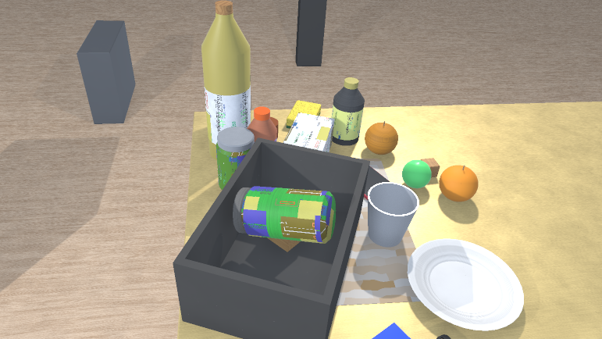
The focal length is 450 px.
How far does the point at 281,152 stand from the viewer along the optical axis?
2.581ft

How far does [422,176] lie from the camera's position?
0.86 meters

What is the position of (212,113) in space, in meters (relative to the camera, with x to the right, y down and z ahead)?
(-0.170, -0.107, 0.872)

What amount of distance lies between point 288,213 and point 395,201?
0.23 m

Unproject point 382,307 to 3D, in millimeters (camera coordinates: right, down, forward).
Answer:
(121, 204, 672)

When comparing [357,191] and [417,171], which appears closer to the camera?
[357,191]

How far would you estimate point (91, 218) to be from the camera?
1.99m

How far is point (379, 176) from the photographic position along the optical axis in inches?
35.78

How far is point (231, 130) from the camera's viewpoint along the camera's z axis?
0.82 metres

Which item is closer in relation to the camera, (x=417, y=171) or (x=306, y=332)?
(x=306, y=332)

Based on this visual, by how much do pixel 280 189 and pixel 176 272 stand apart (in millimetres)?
189

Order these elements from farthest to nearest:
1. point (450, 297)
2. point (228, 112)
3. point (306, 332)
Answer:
point (228, 112) > point (450, 297) > point (306, 332)

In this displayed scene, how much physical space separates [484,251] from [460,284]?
0.08 metres

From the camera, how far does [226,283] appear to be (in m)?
0.56

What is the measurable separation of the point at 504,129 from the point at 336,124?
0.44m

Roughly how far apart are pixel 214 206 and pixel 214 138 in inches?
11.28

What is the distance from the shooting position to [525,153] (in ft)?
3.36

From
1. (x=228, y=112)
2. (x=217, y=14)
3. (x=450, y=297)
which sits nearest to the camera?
(x=450, y=297)

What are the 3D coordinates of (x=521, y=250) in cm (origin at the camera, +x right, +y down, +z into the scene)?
(38.2, 14.0, 78.0)

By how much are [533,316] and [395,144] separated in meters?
0.42

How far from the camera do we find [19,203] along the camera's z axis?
80.35 inches

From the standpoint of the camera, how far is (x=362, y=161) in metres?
0.76
